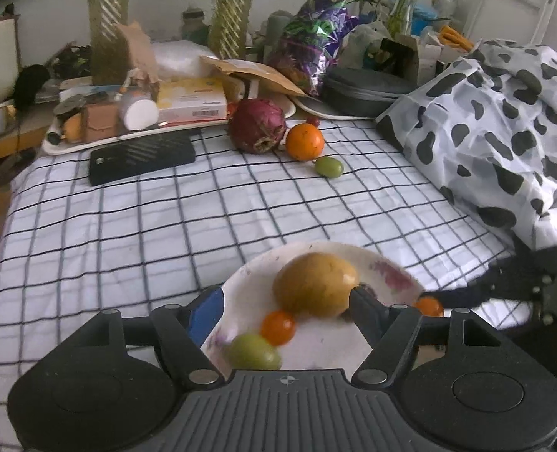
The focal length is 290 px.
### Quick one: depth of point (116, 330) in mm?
77 mm

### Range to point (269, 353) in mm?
181 mm

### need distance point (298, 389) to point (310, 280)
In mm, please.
141 mm

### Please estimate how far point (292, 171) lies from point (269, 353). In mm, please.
248 mm

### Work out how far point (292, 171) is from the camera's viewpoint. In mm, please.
371 mm

